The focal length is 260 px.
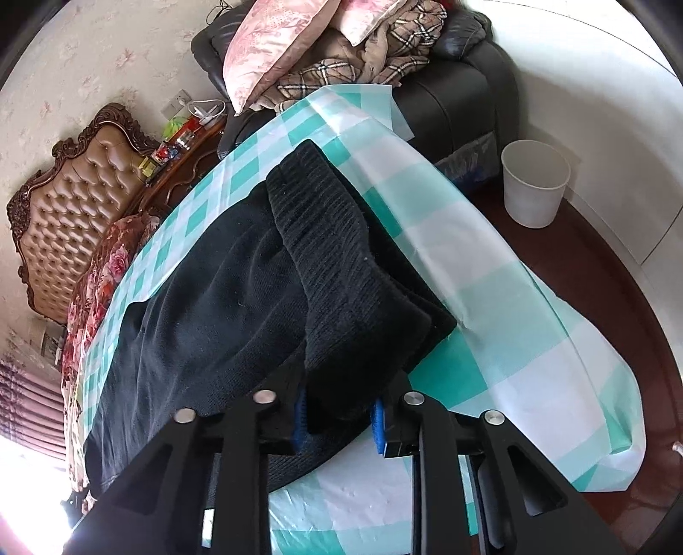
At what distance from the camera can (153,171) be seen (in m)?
1.00

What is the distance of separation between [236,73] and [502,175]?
2.884ft

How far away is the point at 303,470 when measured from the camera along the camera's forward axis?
0.13 m

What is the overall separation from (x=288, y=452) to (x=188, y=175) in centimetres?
119.9

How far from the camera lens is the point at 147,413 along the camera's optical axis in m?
0.22

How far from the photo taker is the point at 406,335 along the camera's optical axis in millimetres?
89

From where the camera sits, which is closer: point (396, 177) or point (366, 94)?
point (396, 177)

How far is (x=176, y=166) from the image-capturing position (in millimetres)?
875

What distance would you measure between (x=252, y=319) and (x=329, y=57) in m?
0.68

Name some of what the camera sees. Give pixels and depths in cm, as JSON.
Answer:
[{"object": "checked cloth", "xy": [504, 299], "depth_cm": 12.8}]

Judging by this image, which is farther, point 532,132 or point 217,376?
point 532,132

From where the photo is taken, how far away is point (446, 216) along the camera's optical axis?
166 millimetres

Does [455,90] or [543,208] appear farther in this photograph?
[543,208]

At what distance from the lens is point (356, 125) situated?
0.869 feet

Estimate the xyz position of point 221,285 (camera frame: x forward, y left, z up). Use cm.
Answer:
(20.9, 10.5, -0.2)

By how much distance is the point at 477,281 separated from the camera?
0.459 feet

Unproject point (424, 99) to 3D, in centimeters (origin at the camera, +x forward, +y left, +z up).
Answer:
(51.2, -20.0, 45.4)

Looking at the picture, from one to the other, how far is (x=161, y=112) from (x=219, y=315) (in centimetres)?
150.2
